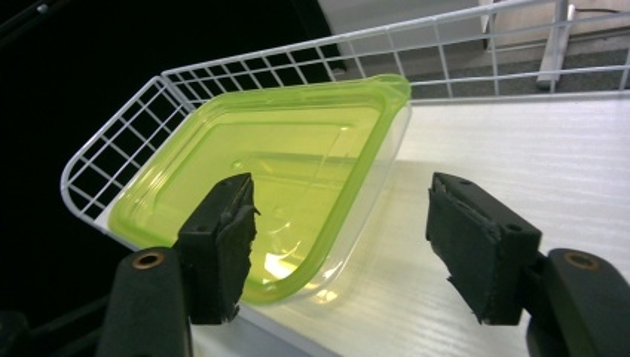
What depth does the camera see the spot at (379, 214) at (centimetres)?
16.1 centimetres
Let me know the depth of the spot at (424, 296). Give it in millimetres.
128 millimetres
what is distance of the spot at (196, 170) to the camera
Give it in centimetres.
20.2 centimetres
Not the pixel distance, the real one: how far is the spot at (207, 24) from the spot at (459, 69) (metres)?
1.153 metres
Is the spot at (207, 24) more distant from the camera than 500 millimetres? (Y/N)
Y
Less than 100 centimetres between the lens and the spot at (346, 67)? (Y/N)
N
